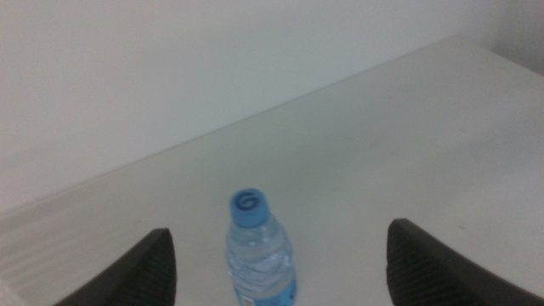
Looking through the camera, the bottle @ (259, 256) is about 32.7 centimetres away.
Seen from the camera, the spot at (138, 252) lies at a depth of 9.8 centimetres.
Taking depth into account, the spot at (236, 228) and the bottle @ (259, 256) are 3.5 centimetres apart.
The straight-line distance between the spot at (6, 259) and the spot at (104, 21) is 32.9 centimetres.
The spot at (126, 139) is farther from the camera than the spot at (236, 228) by 26.7 centimetres.
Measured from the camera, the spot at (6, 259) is 49.4 centimetres away.
